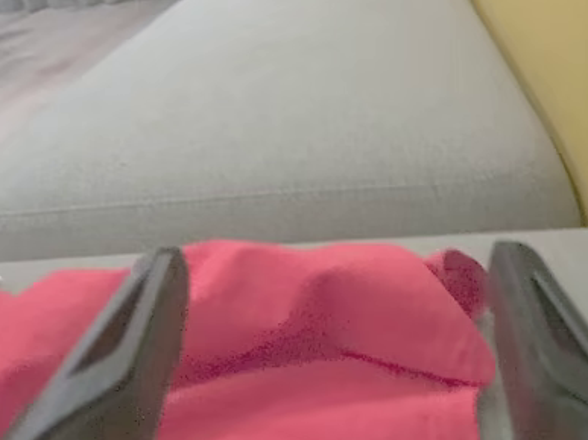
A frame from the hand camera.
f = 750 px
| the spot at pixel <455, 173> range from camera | 0.586 m |
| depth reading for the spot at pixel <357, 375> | 0.283 m |
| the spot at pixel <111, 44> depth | 2.871 m |
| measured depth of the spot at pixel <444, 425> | 0.244 m |
